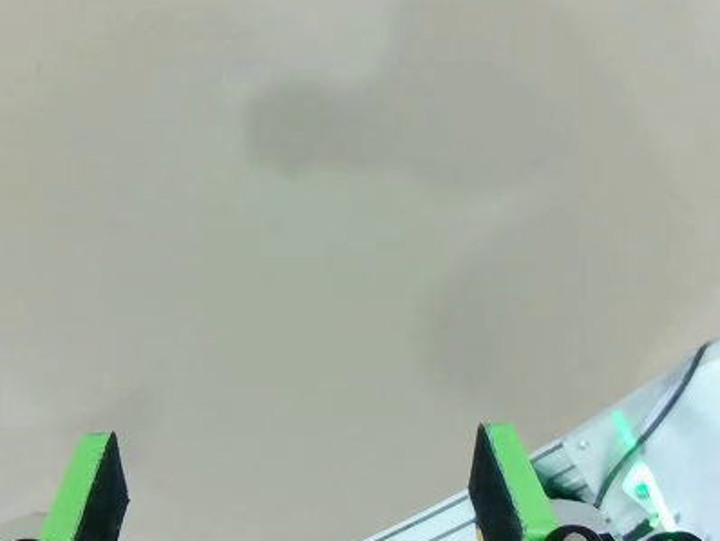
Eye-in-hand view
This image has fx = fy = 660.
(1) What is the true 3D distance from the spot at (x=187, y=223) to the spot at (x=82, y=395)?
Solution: About 132 millimetres
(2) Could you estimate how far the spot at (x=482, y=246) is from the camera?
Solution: About 324 millimetres
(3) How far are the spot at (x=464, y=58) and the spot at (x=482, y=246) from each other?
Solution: About 93 millimetres
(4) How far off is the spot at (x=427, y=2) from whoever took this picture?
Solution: About 277 millimetres
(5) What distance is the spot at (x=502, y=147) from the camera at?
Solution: About 304 millimetres
